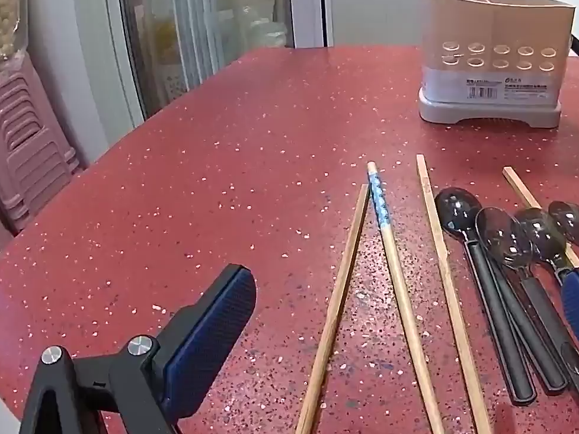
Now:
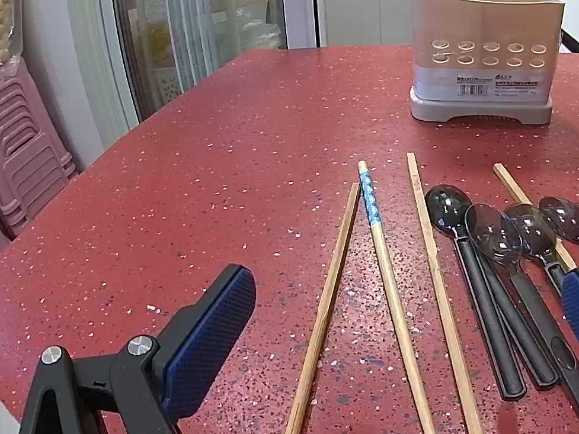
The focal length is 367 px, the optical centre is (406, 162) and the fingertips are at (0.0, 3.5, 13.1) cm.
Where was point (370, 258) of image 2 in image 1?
[379, 260]
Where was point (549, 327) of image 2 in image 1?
[559, 333]
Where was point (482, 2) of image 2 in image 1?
[493, 4]
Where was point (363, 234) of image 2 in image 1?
[373, 236]
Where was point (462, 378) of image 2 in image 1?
[472, 382]
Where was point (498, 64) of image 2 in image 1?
[508, 67]
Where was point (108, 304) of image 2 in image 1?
[113, 303]
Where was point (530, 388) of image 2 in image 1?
[540, 393]
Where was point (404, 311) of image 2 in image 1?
[414, 314]
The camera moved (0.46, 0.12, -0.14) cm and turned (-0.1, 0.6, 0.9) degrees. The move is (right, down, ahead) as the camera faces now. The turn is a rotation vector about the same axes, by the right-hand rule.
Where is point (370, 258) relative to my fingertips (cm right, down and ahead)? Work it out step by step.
In image 1: (379, 260)
Lens distortion: small
Without the rotation = (379, 260) rotated by (0.1, -0.6, -0.9) degrees = (377, 260)
Disparity in x = 377 - 370 = 7 px, too small to triangulate
Depth ≈ 21.6 cm
Right of the camera ≈ -2.2 cm
Down from the camera ≈ 5.8 cm
From the fingertips = (right, down, depth) - fingertips = (-2.2, 5.8, 21.6) - (0.0, 3.5, 13.1) = (-2.2, 2.3, 8.5) cm
Between the fingers? no
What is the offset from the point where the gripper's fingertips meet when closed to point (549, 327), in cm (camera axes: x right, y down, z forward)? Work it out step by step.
In image 1: (559, 333)
Lens distortion: too large to triangulate
Depth ≈ 16.0 cm
Right of the camera ≈ 7.1 cm
Down from the camera ≈ 8.2 cm
From the fingertips = (right, down, depth) - fingertips = (7.1, 8.2, 16.0) - (0.0, 3.5, 13.1) = (7.1, 4.7, 2.9) cm
Between the fingers? no
